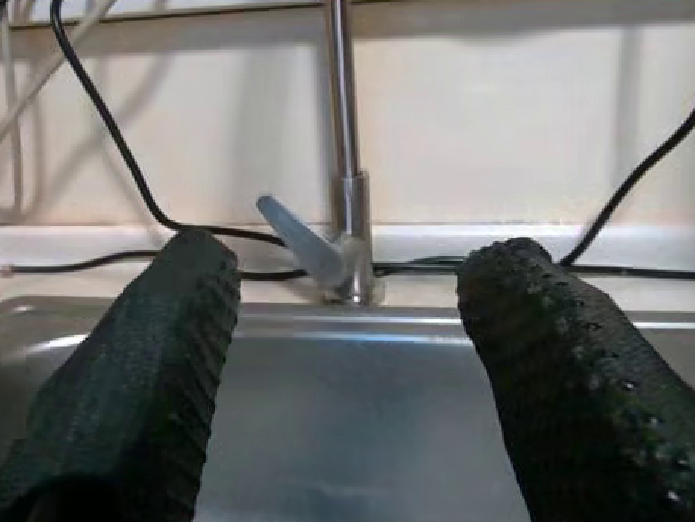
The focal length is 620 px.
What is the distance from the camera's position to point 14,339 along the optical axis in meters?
0.399

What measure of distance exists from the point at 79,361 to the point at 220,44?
41.5cm

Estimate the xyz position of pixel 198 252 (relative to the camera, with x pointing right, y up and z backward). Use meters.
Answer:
(-0.023, 0.001, -0.092)

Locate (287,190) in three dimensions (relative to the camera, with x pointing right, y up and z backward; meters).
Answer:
(-0.047, 0.056, -0.470)

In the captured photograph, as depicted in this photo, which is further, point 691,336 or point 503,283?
point 691,336

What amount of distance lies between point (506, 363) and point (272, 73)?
0.393m

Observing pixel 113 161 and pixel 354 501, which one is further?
pixel 113 161

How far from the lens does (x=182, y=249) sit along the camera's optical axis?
9.3cm

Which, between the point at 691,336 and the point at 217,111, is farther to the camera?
the point at 217,111

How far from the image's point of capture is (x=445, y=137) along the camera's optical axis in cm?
43.6

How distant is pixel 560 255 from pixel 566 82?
12.2 centimetres

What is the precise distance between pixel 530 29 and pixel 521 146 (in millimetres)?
80

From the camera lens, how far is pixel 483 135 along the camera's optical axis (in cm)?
43.2

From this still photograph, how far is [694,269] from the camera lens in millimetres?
426

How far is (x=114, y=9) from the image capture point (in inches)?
16.13

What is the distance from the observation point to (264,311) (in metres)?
0.410

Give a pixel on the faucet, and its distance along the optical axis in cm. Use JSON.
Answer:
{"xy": [340, 113], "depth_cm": 37.8}

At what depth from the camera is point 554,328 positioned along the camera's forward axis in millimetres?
77
